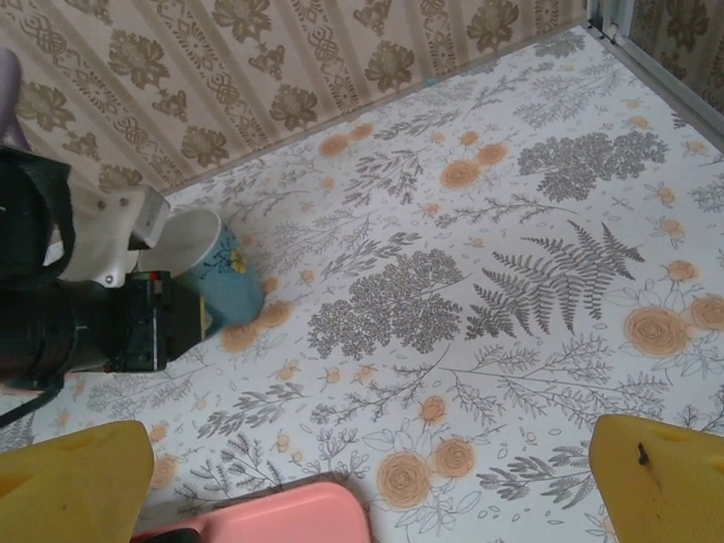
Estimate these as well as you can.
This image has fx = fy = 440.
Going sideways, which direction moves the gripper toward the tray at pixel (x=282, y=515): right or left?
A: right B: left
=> B
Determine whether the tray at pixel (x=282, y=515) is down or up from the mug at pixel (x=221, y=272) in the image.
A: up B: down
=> B
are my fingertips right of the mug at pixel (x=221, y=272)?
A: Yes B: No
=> A
